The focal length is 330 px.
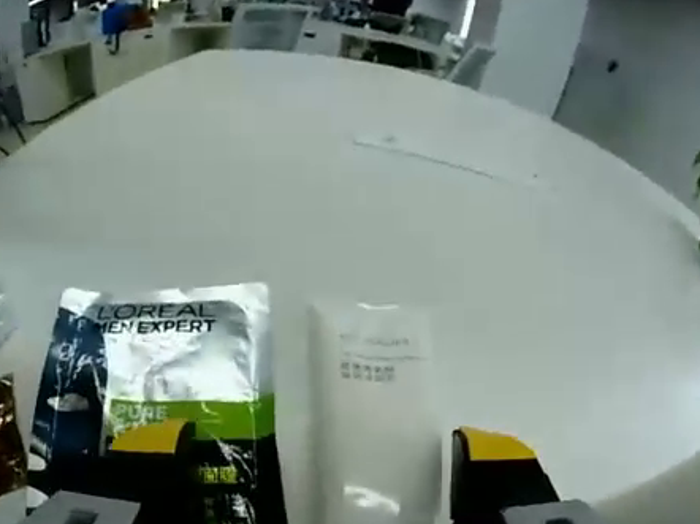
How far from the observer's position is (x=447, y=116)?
500mm

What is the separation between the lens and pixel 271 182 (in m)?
0.256

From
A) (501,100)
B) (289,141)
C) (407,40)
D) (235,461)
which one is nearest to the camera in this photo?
(235,461)

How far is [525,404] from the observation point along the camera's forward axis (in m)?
0.153

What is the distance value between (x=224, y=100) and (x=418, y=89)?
1.325 ft

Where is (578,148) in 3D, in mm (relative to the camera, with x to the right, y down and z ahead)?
(575, -283, 659)

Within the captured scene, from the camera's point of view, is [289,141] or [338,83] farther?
[338,83]

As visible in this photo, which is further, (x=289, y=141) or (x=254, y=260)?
(x=289, y=141)

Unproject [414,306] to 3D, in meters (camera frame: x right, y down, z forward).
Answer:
(0.037, 0.025, 0.189)

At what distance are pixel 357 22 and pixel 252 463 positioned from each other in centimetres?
303.7

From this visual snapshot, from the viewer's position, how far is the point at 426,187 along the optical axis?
0.296 metres

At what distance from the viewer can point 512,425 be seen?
14.3 cm

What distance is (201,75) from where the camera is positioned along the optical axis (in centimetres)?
50.4

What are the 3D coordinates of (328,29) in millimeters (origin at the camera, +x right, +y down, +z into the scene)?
(-86, -1476, 1761)

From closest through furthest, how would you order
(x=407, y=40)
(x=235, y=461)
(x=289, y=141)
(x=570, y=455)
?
1. (x=235, y=461)
2. (x=570, y=455)
3. (x=289, y=141)
4. (x=407, y=40)

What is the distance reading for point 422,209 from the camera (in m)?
0.266

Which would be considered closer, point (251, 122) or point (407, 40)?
point (251, 122)

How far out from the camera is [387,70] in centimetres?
73.0

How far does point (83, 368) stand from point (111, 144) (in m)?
0.274

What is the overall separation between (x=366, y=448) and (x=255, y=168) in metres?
0.232

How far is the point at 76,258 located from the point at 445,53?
2543 mm

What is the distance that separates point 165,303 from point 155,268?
0.032 meters

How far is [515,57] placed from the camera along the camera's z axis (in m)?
2.038
